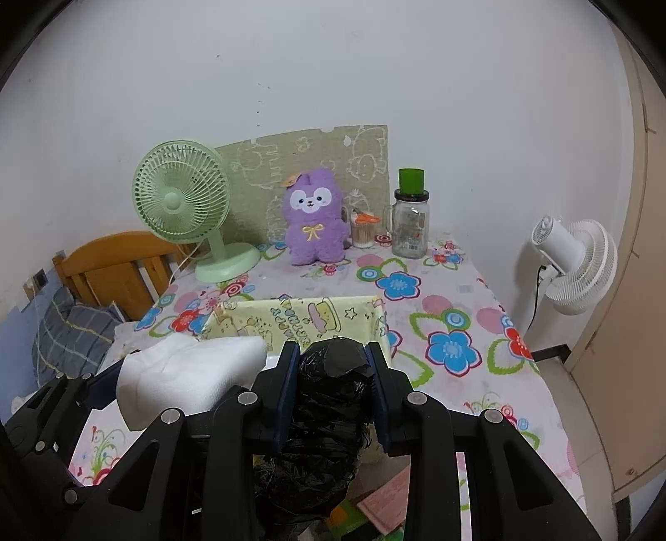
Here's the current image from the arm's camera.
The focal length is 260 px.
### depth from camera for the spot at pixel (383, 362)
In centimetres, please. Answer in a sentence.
From where the picture was taken, the spot at pixel (383, 362) is about 10.1 cm away.

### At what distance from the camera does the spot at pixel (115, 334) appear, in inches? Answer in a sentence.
The spot at pixel (115, 334) appears at a camera distance of 22.6 in.

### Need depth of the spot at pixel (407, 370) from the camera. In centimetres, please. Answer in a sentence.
The camera sees the spot at pixel (407, 370) at a depth of 30.1 cm.

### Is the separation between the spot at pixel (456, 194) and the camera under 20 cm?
no

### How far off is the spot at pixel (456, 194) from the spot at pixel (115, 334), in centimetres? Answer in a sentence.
The actual distance between the spot at pixel (115, 334) and the spot at pixel (456, 194) is close to 106.4 cm.

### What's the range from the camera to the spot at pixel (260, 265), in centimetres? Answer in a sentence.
The distance from the camera to the spot at pixel (260, 265) is 57.7 cm.

